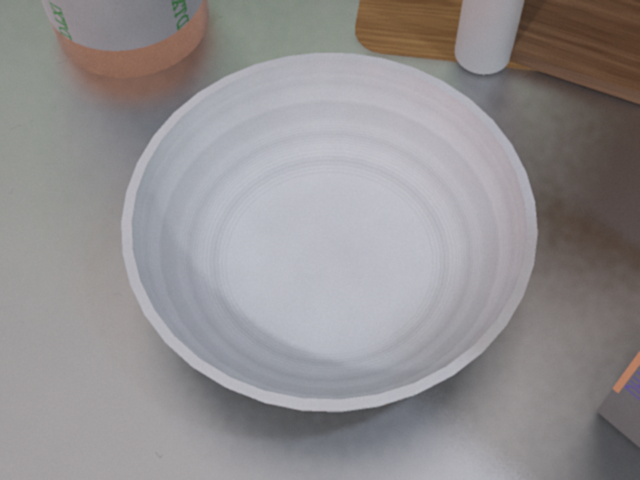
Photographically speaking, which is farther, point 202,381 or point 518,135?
point 518,135

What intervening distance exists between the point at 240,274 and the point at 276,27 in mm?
109

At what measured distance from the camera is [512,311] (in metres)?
0.261

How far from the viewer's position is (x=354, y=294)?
0.976 ft

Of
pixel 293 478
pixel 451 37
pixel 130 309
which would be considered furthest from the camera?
pixel 451 37

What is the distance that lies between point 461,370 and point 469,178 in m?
0.062

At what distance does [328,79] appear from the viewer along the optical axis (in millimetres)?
313

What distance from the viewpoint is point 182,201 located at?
0.302 metres

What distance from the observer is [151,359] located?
292 millimetres

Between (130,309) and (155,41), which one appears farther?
(155,41)

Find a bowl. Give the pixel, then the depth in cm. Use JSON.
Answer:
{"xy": [329, 231], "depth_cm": 30.9}

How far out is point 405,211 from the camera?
31.2 cm

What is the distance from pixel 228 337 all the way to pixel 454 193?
0.088 m

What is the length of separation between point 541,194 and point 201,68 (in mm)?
133

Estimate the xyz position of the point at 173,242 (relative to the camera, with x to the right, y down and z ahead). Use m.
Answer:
(-0.046, 0.001, 0.295)

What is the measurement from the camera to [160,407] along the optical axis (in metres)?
0.284

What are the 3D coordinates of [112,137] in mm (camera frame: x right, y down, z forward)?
(-74, -37, 334)

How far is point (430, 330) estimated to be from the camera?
28.6 cm
